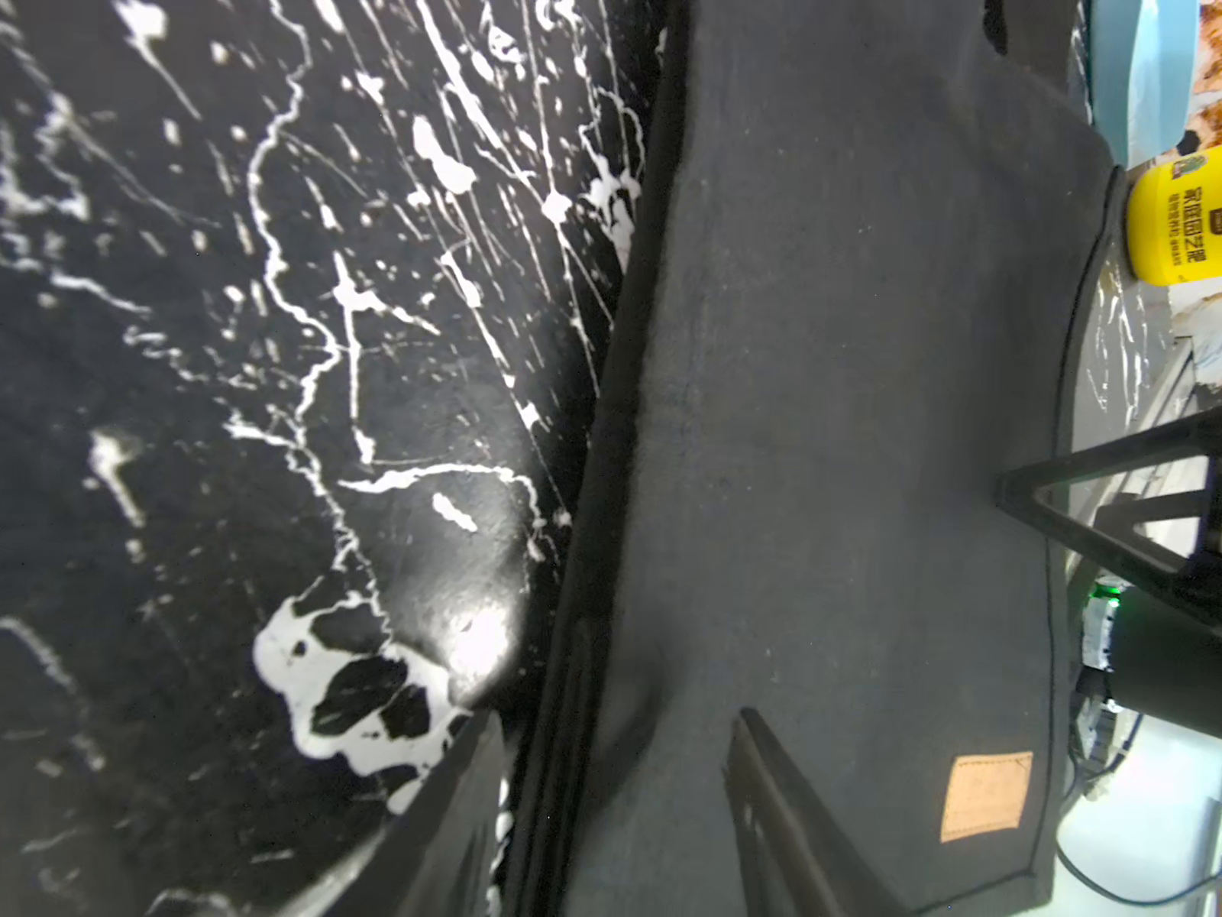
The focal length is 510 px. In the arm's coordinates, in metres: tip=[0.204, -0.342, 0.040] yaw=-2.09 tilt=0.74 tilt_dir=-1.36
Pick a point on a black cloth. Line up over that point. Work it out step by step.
Black cloth: pixel (806, 575)
Going straight down, the gripper lands at: (576, 700)
Error right in the image: about 0.062 m
Error up in the image: about 0.018 m
Image right, in the arm's axes = (cos(yaw), sin(yaw)) = (cos(-2.09), sin(-2.09)) = (-0.496, -0.868)
Image up, in the arm's axes = (-sin(yaw), cos(yaw)) = (0.868, -0.496)
Move = error right * image right + error up * image up = 0.062 * (-0.496, -0.868) + 0.018 * (0.868, -0.496) = (-0.015, -0.063) m
Target = tip + move = (0.204, -0.342) + (-0.015, -0.063) = (0.189, -0.405) m
Distance to move = sqrt((-0.015)^2 + (-0.063)^2) = 0.065 m
Already lined up (within 0.02 m)? 0.065 >= 0.02, so no
